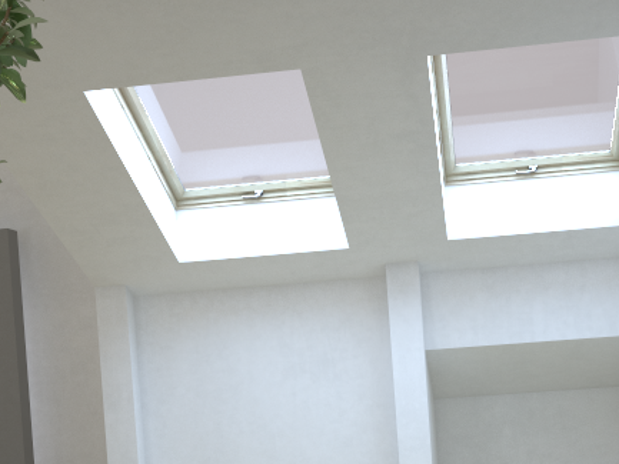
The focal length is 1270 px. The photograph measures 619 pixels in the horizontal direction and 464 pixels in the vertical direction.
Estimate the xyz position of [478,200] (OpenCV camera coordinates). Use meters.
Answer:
(1.00, -0.18, 7.59)

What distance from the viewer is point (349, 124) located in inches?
255

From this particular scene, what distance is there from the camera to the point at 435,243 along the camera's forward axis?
7627 mm

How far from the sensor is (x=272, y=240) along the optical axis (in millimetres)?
7735

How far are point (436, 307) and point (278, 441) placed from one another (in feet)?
4.33

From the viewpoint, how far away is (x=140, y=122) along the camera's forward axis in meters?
7.08

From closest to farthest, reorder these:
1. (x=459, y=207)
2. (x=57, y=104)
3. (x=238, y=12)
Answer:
(x=238, y=12) < (x=57, y=104) < (x=459, y=207)

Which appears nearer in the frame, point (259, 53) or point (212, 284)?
point (259, 53)

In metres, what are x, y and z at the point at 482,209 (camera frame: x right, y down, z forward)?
(1.02, -0.13, 7.59)

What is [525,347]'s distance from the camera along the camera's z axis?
7.92m

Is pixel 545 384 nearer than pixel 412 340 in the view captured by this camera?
No

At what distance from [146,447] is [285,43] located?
3.29 m

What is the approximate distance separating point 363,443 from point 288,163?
1.83 meters

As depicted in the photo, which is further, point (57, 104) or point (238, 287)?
point (238, 287)

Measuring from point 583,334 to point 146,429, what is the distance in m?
2.84

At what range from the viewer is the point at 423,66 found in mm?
6046

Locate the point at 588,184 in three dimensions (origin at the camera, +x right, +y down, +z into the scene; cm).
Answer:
(163, -27, 752)

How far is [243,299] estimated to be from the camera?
812 cm

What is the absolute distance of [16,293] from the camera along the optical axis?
29.4 ft

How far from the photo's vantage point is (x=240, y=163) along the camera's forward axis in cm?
753

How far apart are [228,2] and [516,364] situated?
358 centimetres

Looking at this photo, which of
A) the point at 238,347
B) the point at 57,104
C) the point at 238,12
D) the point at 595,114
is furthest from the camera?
the point at 238,347

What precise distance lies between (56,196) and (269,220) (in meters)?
1.35
